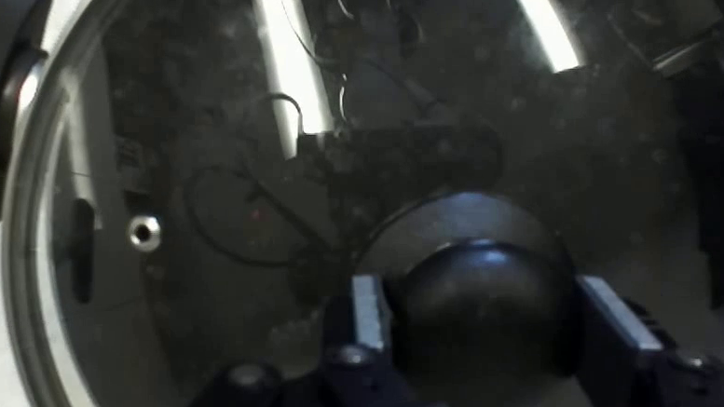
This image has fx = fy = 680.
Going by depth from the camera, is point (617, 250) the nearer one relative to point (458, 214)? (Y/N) N
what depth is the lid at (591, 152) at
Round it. roughly 20cm
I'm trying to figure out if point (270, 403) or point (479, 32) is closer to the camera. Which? point (270, 403)
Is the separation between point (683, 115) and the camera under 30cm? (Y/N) Y
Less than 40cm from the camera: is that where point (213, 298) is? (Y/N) Y
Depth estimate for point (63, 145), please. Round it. roughly 20cm
